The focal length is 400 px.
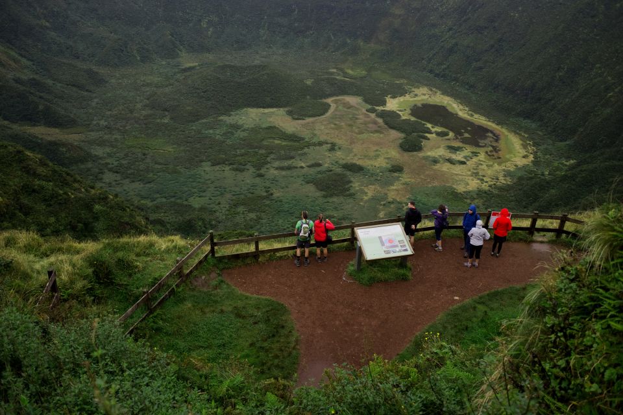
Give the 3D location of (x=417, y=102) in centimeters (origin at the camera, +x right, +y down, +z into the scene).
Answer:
(1249, -1241, 4706)

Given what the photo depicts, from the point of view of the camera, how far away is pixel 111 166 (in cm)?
3145

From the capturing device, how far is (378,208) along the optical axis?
26.3m

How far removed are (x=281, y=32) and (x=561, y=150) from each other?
53.9 metres

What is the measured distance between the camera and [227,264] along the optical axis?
464 inches

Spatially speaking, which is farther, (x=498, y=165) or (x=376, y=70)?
(x=376, y=70)

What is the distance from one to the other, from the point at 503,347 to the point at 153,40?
2817 inches

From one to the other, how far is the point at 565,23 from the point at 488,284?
49795 millimetres

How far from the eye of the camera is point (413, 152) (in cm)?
3512

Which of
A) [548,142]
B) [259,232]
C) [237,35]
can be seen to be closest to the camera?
[259,232]

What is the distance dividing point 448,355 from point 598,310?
3.23m

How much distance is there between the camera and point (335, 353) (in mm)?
9047

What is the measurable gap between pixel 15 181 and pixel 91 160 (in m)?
16.4

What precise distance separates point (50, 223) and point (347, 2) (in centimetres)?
7327

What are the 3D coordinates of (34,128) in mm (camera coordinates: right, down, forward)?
(-25369, -7270, 36562)

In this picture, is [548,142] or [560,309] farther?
[548,142]

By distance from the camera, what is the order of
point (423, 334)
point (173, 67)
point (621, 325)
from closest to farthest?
point (621, 325)
point (423, 334)
point (173, 67)

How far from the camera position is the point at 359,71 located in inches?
2314

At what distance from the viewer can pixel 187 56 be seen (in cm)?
6397

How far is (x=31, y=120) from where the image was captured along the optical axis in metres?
37.3

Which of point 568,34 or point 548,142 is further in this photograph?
point 568,34

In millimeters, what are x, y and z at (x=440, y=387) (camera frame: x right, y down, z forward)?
(1673, 2338, 5191)

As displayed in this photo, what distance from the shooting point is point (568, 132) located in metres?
38.4
